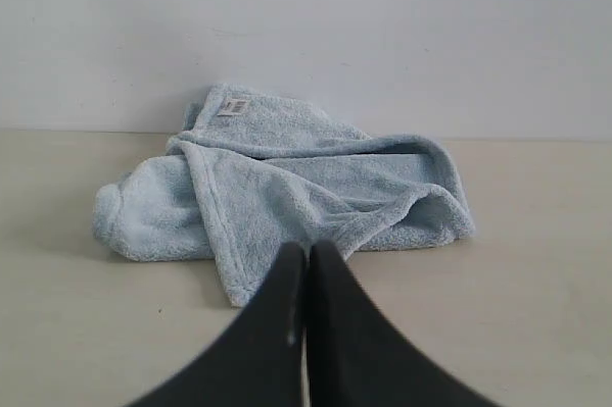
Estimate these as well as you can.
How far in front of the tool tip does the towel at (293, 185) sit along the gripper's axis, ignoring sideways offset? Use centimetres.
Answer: 36.3 cm
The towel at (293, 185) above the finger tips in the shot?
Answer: yes
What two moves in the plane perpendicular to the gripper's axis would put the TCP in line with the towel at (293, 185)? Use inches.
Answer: left: 0.5 in, down: 5.7 in
